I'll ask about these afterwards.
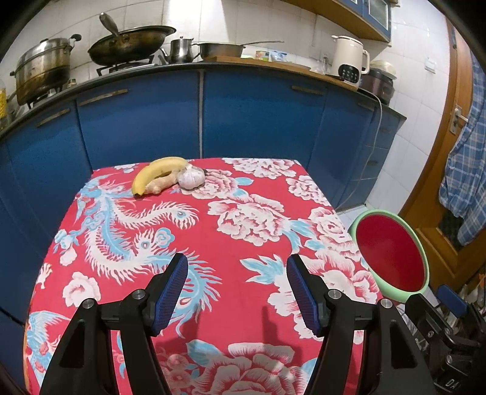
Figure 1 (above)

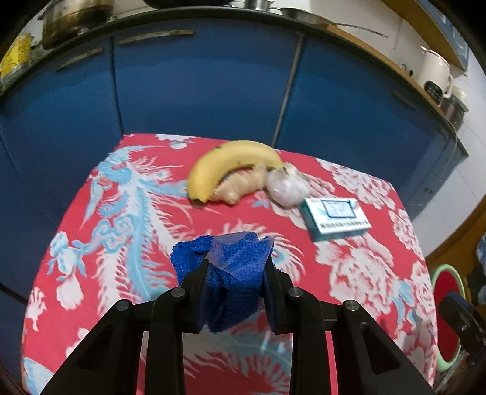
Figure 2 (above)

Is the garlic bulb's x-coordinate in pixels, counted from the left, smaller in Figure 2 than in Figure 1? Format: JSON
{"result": "no"}
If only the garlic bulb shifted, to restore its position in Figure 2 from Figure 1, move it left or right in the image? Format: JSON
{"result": "right"}
